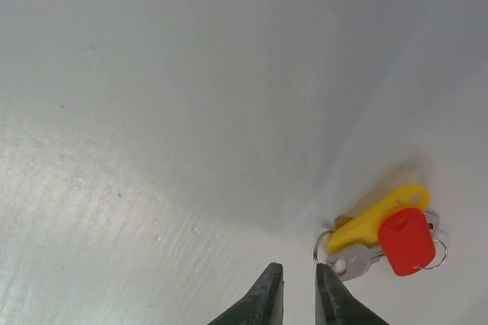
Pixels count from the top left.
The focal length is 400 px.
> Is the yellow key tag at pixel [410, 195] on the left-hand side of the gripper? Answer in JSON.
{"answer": false}
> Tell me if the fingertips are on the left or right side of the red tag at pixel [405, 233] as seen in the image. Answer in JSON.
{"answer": "left"}
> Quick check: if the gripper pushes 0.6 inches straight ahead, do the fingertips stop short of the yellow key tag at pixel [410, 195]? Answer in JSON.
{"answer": true}
